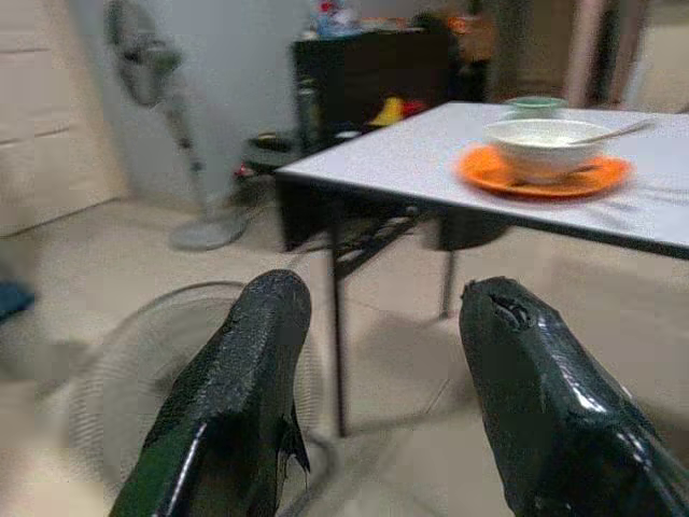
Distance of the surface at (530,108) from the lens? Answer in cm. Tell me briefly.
Looks like 71.1 centimetres.

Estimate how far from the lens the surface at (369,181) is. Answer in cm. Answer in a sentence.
Its depth is about 68.9 centimetres.

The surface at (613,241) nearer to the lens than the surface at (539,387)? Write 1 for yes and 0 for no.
0

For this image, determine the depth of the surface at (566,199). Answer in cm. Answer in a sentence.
It's 57.4 centimetres away.

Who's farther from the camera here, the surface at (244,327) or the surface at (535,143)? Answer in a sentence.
The surface at (535,143) is further away.

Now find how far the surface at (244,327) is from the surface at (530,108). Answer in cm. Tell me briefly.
Just about 75.5 centimetres.

